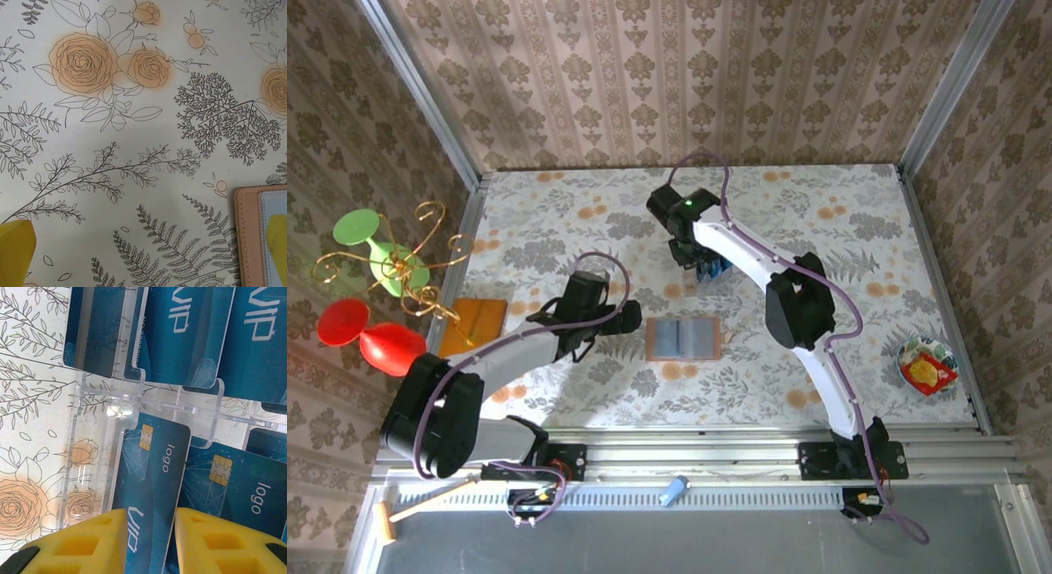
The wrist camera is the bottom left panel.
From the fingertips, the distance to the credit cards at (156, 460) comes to 2.5 centimetres.
